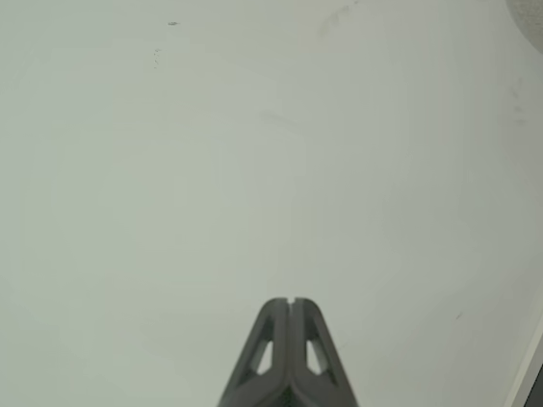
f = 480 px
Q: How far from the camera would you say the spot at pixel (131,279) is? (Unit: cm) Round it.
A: The spot at pixel (131,279) sits about 61 centimeters away.
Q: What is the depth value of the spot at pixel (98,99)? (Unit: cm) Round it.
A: Somewhere near 54 centimeters.
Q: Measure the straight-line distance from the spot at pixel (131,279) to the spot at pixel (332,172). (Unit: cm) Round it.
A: roughly 29 centimeters
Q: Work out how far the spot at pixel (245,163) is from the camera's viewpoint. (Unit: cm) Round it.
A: 56 centimeters, roughly.
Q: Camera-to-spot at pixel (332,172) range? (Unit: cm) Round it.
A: 56 centimeters, roughly.
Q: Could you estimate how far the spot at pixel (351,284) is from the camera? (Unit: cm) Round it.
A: Maybe 61 centimeters.
